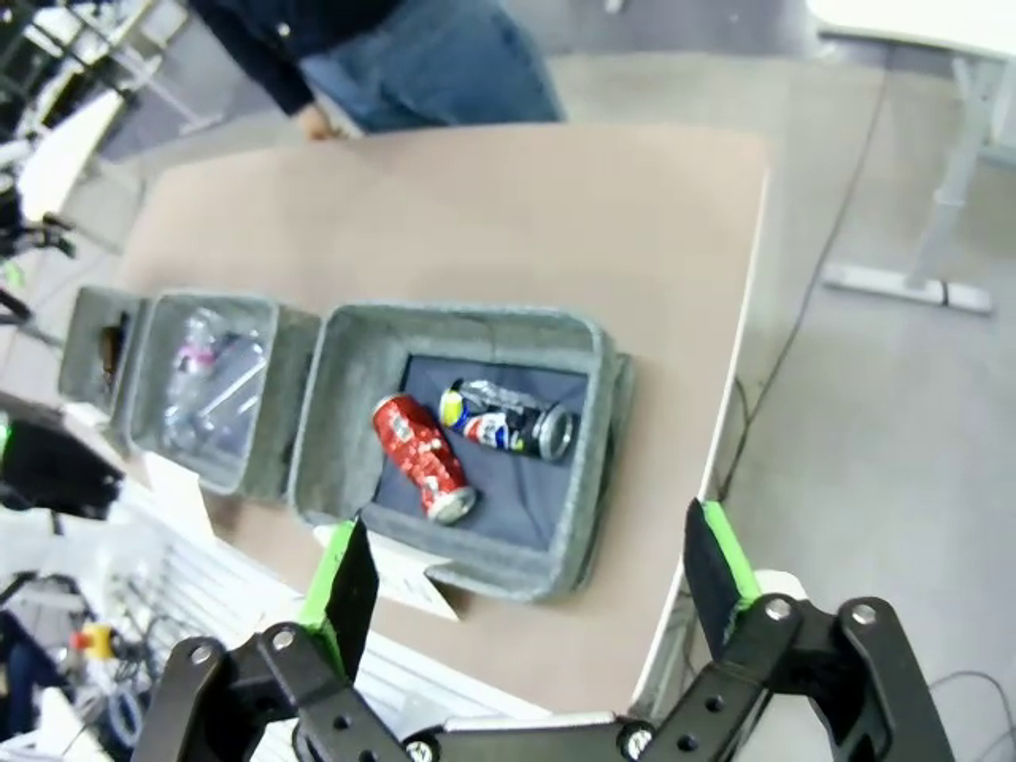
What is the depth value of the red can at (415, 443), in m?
0.538 meters
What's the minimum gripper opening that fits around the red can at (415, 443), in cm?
4.8 centimeters
